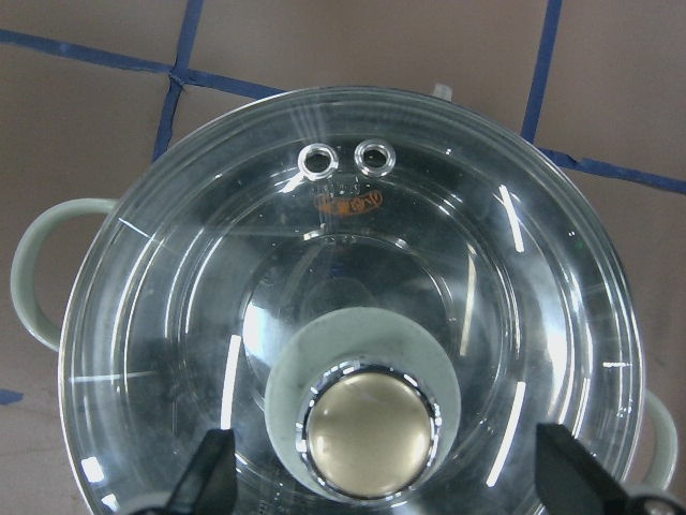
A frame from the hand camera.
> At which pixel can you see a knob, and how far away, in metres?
371,431, 0.144 metres
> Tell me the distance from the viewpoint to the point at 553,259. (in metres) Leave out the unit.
0.209
